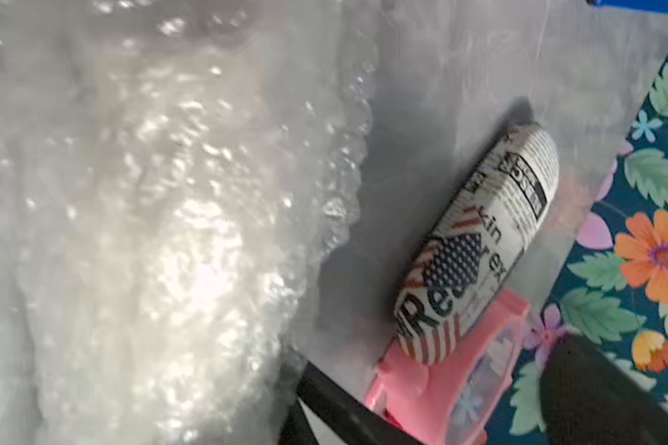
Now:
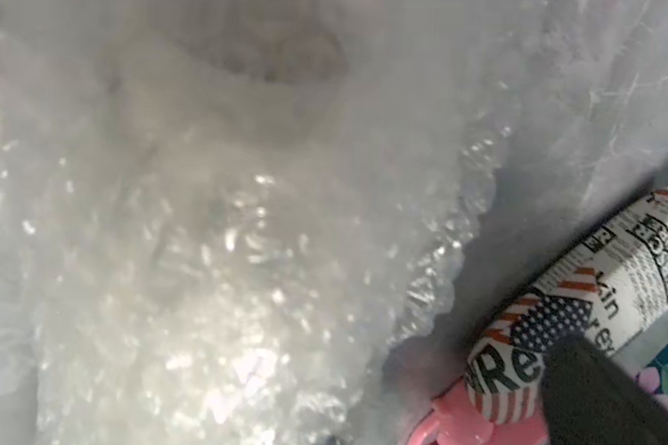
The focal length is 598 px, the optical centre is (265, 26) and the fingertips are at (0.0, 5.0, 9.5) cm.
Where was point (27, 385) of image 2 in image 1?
[16, 404]
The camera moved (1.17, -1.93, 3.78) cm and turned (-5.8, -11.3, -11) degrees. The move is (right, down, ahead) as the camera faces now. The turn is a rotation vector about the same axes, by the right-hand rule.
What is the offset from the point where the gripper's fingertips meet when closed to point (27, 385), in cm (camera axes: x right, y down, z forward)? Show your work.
Same point in image 1: (16, 404)
Lens distortion: small
Corrected for the turn = (16, 404) rotated by (5.8, 11.3, 11) degrees = (101, 266)
Disparity in y = 266 − 385 = -119 px
Pixels from centre = 266 − 26 = 240 px
Depth = (focal length × move down − pixels from centre × move ahead) / disparity = (598 × (-1.93) − 240 × 3.78) / (-119) = (-1154.14 − 907.2) / (-119) = -2061.34 / (-119) = 17.3 cm
Right of the camera ≈ -6.9 cm
Down from the camera ≈ 9.7 cm
From the fingertips = (right, down, depth) − fingertips = (-6.9, 9.7, 17.3) − (0.0, 5.0, 9.5) = (-6.9, 4.7, 7.8) cm
Between the fingers? no
